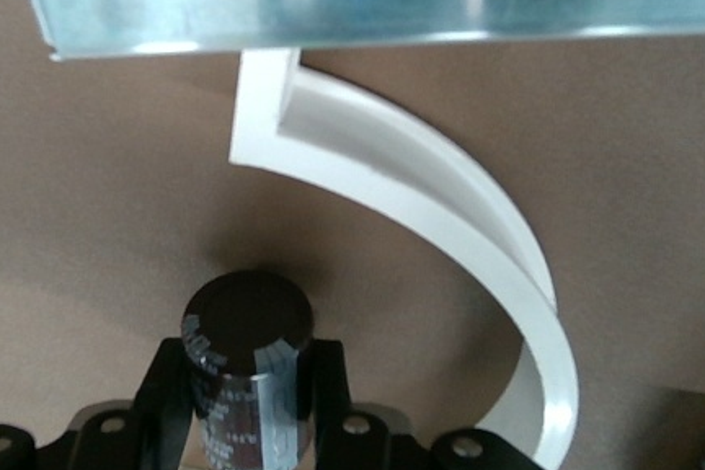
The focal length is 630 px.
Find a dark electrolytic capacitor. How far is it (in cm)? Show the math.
Position in the image: (247, 364)
Edge pixels: (191, 371), (297, 379)
Size in the image = √((297 - 191)² + (379 - 371)²) = 106 px
Actual size ≈ 2.3 cm
Distance from the camera = focal length · actual size / size in the image = 630 · 2.3 / 106 = 13.7 cm
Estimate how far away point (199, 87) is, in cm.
13.1
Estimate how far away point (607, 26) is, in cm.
7.3
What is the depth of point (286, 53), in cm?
9.6
